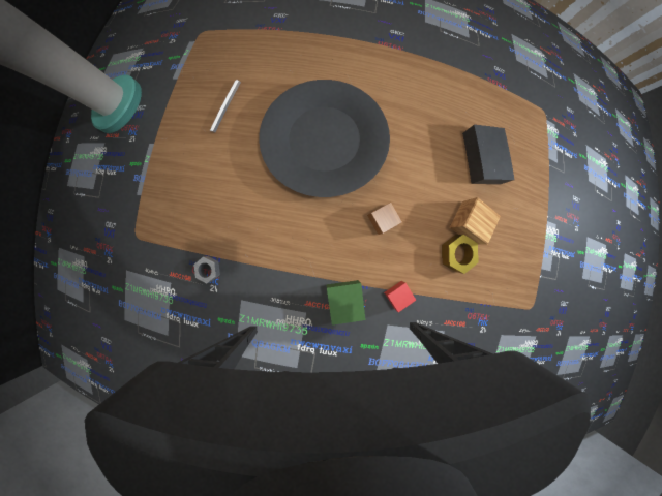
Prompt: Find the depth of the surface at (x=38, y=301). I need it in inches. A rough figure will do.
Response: 11

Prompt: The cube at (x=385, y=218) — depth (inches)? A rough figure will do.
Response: 11

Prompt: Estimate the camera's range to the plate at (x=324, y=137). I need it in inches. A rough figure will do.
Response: 11

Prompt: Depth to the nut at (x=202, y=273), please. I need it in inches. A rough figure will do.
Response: 11

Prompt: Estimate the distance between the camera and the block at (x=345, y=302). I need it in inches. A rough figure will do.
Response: 11

